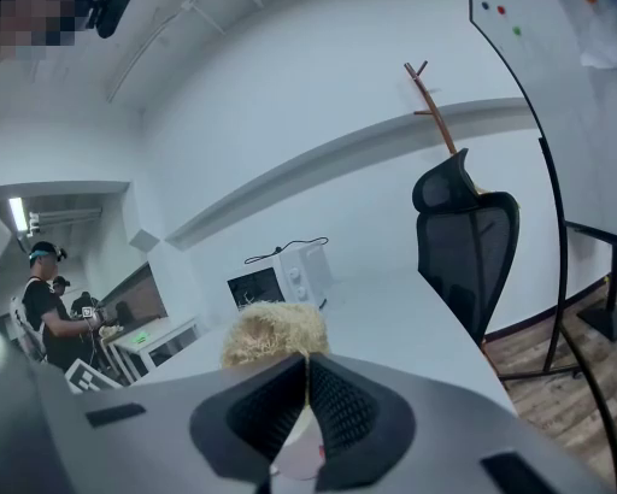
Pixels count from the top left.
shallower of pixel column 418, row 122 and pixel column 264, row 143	pixel column 418, row 122
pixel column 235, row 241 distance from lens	129.9 cm
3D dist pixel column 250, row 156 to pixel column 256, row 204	31.9 cm
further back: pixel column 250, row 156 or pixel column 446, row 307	pixel column 250, row 156
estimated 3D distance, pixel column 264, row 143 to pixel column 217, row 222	71.0 cm
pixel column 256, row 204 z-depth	120.5 cm
